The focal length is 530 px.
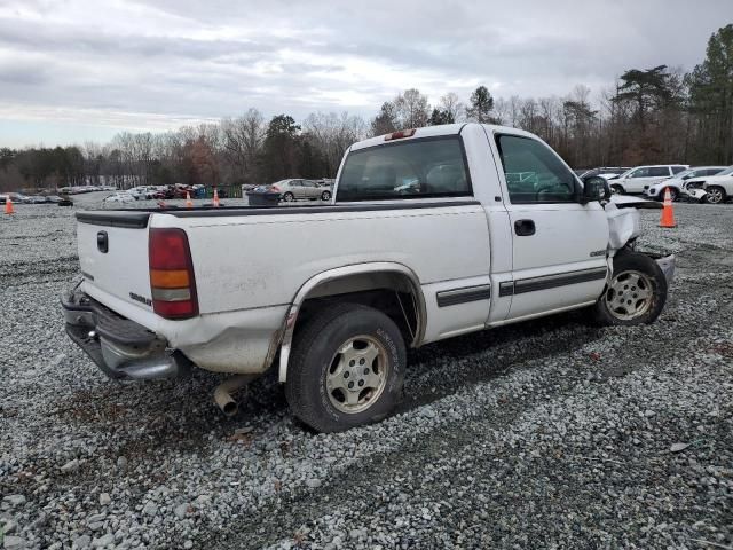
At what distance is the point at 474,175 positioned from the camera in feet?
12.7

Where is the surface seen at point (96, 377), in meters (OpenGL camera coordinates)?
(-2.19, -0.83, -4.28)

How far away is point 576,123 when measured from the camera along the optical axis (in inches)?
2719

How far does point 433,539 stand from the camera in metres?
2.34

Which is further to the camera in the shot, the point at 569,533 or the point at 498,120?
the point at 498,120

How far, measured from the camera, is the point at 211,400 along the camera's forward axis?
380cm

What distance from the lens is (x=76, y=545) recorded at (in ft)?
7.62

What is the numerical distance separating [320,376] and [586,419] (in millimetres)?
1744

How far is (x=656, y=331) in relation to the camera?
5.09 meters

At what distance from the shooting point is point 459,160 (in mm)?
3998

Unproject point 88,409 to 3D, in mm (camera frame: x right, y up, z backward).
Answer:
(-1944, -942, -3693)

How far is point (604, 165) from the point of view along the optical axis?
6166 cm

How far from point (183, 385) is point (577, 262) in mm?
3342

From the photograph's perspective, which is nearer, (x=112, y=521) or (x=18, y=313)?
(x=112, y=521)

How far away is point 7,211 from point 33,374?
2500 centimetres

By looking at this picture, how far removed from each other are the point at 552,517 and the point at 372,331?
1395mm

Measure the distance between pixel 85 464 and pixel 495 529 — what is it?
225 cm

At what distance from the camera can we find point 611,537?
2311mm

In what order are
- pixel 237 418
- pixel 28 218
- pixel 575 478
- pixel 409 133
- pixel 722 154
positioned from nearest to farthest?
pixel 575 478
pixel 237 418
pixel 409 133
pixel 28 218
pixel 722 154

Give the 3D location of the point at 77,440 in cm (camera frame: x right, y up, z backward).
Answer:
(-177, -102, -324)

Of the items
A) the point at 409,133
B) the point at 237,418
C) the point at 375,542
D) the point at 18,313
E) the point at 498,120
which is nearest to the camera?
the point at 375,542

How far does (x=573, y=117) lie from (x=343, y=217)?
75.7 m
